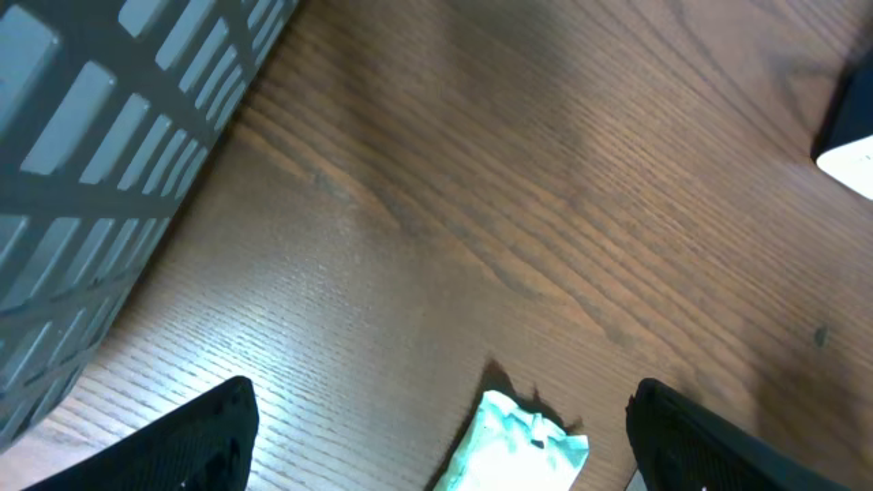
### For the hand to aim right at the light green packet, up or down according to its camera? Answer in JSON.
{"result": "down"}

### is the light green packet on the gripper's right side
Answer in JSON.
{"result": true}

